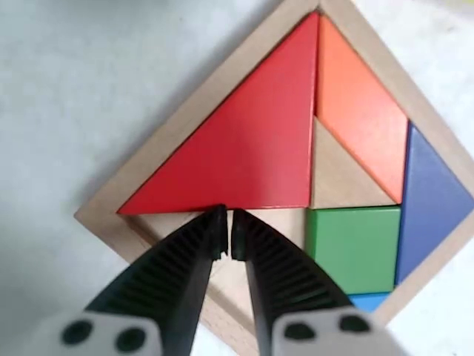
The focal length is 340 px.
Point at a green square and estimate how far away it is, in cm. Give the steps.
Pixel: (355, 249)
Edges: (352, 208), (352, 294)
Apparent span = 294 - 208 = 86 px
Physical span ~ 3.5 cm
Depth = focal length * physical span / apparent span = 340 * 3.5 / 86 = 13.8 cm
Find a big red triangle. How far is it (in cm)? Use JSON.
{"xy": [244, 147], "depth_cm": 11.9}
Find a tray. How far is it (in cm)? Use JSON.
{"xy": [147, 182], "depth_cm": 11.7}
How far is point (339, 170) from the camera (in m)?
0.124
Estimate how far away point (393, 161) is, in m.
0.127
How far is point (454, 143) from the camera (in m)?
0.130
